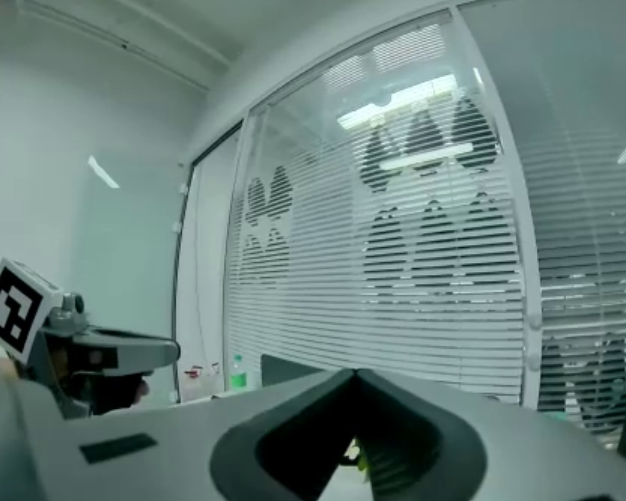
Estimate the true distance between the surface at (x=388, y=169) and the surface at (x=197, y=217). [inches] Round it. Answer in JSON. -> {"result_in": 60}
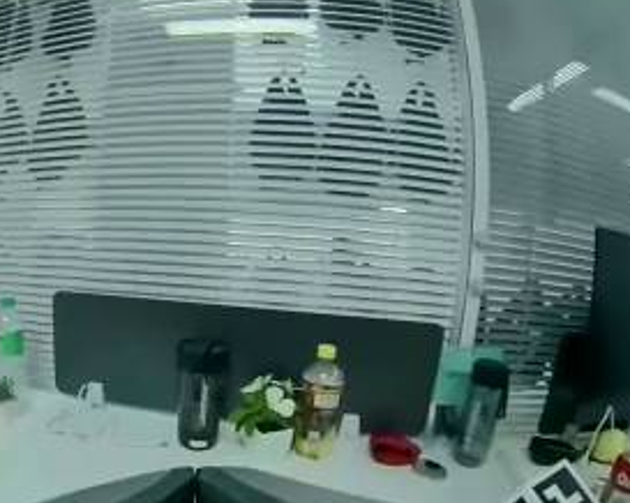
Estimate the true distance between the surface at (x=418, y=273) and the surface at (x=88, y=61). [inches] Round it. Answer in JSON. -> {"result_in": 34}
